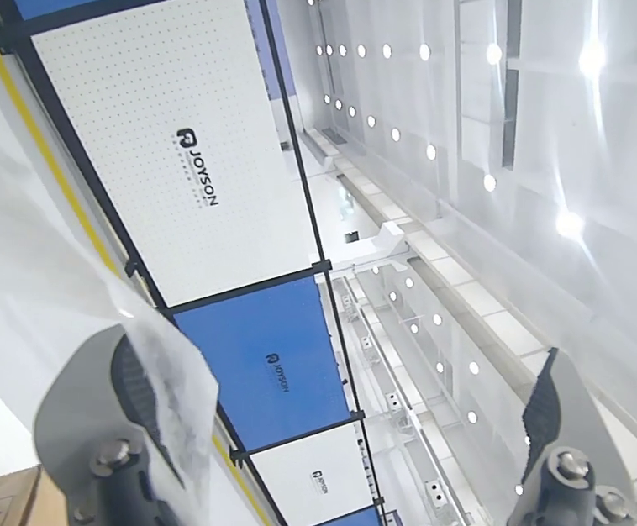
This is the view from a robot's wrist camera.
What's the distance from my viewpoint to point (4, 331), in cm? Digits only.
132.0
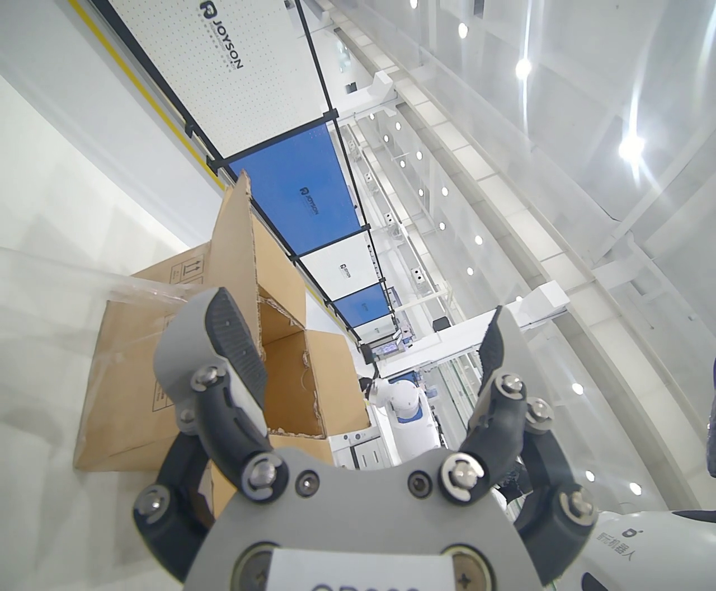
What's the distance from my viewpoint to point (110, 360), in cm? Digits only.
29.2
